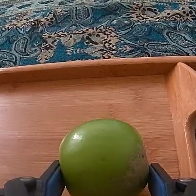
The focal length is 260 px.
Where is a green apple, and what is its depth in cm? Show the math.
Position in the image: (104, 162)
Edges: (62, 176), (145, 151)
Size in pixels = √((145 − 62)² + (176 − 151)²) = 87 px
Physical size ≈ 4.4 cm
Distance from the camera = focal length × physical size / size in pixels = 260 × 4.4 / 87 = 13.1 cm
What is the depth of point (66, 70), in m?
0.274
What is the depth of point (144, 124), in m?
0.223
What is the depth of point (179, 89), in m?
0.236
